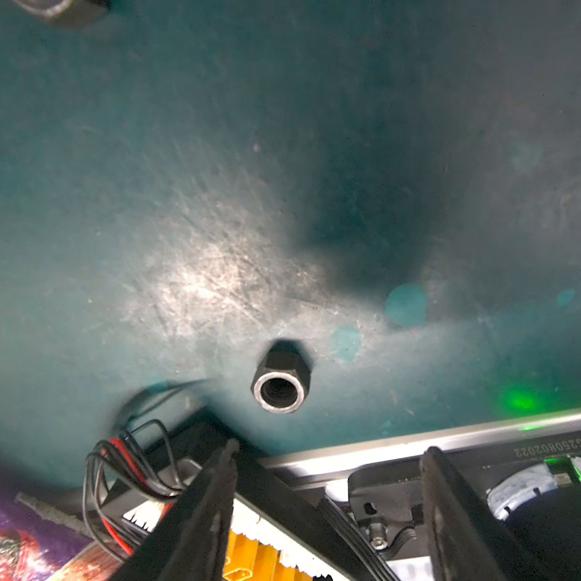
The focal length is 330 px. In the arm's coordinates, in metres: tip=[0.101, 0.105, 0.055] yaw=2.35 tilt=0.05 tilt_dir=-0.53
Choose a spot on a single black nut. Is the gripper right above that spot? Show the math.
Single black nut: pixel (281, 383)
Going straight down, the gripper lands at: (329, 354)
Offset right in the image ≈ -0.020 m
Offset up in the image ≈ -0.009 m
Image right, in the arm's axes = (cos(yaw), sin(yaw)) = (cos(2.35), sin(2.35)) = (-0.703, 0.711)
Image up, in the arm's axes = (-sin(yaw), cos(yaw)) = (-0.711, -0.703)
Move = offset right * image right + offset up * image up = -0.020 * (-0.703, 0.711) + (-0.009) * (-0.711, -0.703) = (0.020, -0.008) m
Target = tip + move = (0.101, 0.105) + (0.020, -0.008) = (0.121, 0.097) m
Length of the move = sqrt(0.020^2 + (-0.008)^2) = 0.022 m
Lined up (within 0.02 m)? 0.022 >= 0.02, so no
